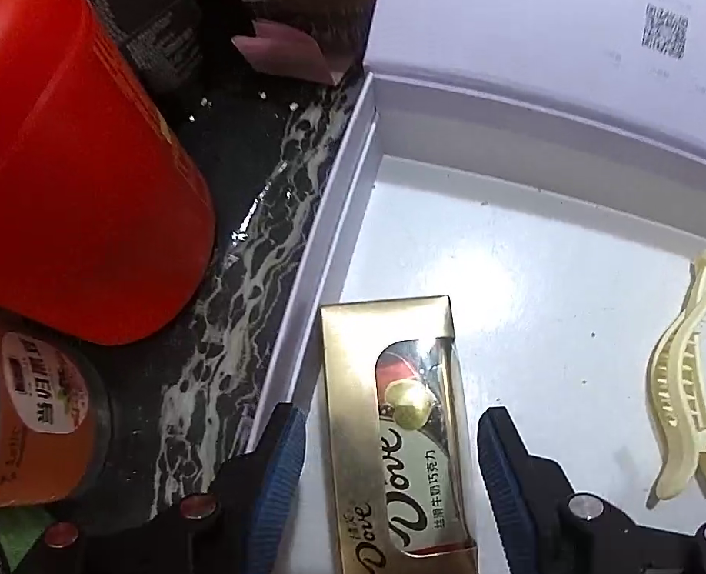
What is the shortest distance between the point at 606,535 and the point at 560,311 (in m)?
0.134

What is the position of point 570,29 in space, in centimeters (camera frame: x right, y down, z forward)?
(7.9, -9.6, 14.3)

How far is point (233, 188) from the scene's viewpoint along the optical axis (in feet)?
0.741

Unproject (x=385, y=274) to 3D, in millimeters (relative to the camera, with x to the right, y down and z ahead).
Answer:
(14, -5, 199)

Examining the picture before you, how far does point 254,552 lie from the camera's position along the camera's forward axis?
0.247 ft

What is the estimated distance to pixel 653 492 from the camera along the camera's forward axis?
159mm

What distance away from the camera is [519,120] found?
167 mm

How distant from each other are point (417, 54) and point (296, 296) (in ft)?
0.326

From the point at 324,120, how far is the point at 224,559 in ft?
0.690

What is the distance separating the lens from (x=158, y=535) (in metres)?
0.075

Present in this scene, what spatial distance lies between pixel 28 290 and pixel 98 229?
3.3 cm

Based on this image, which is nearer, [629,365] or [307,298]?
[307,298]

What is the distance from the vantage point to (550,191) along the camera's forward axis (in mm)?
204

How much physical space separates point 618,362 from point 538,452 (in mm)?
53

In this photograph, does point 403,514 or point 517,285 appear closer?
point 403,514

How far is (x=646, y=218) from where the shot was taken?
19.4 centimetres

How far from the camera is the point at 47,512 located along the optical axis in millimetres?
175

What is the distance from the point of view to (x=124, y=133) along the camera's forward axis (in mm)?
130

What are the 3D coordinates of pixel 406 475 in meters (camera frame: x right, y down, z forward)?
(0.016, 0.059, 0.138)

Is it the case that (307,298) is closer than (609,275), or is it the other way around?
(307,298)

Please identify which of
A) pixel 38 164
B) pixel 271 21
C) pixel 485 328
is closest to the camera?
pixel 38 164

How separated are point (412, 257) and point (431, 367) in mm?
64

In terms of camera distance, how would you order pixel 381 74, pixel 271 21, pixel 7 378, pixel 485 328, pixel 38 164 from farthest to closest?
pixel 271 21 > pixel 485 328 > pixel 381 74 > pixel 7 378 > pixel 38 164
